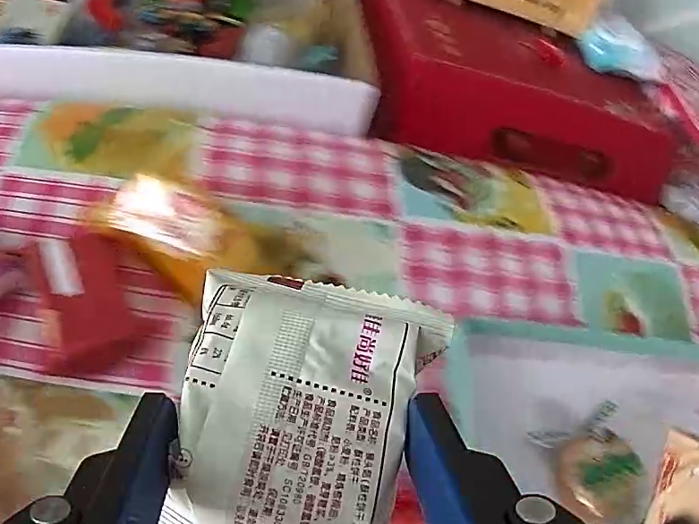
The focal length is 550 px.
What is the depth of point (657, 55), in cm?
49.5
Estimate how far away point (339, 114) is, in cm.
39.3
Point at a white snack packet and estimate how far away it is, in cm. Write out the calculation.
Pixel: (300, 379)
Endpoints: (179, 428), (397, 469)
Apparent span = sqrt((397 - 179)**2 + (469 - 428)**2) = 222 px
Real span ~ 4.7 cm
Distance = focal length * real span / apparent span = 550 * 4.7 / 222 = 11.6 cm
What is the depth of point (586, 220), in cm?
37.2
